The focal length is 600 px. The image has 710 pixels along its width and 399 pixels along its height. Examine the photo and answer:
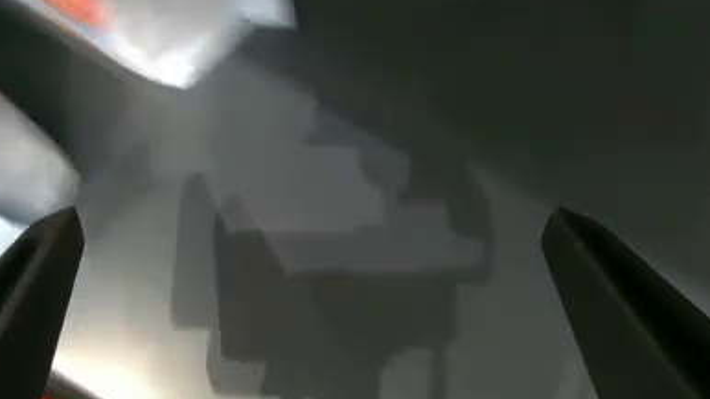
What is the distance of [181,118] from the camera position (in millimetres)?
205

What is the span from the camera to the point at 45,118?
200 mm

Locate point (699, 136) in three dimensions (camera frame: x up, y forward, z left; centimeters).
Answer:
(2.0, 22.2, -11.3)

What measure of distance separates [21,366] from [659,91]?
0.214 m

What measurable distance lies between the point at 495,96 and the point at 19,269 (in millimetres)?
167

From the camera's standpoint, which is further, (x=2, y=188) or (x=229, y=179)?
(x=229, y=179)

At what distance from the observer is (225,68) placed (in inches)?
8.23

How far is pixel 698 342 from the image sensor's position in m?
0.093

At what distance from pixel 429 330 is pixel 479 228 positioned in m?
0.038

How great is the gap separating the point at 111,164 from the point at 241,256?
2.19 inches

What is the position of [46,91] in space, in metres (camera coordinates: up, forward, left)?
(0.039, 0.201, 0.108)

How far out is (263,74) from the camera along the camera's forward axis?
0.210 m

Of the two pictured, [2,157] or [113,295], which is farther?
[113,295]

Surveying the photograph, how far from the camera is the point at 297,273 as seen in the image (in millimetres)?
201

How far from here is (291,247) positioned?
202 mm

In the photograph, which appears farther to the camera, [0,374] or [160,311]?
[160,311]

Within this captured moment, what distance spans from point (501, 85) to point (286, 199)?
0.083m

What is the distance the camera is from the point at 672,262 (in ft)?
0.709

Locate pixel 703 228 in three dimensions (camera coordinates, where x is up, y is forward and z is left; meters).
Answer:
(-0.010, 0.218, -0.114)

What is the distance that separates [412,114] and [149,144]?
91 mm

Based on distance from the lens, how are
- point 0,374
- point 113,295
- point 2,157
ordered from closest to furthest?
point 0,374 < point 2,157 < point 113,295

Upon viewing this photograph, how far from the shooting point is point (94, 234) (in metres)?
0.195

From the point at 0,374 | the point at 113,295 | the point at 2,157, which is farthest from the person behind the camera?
the point at 113,295
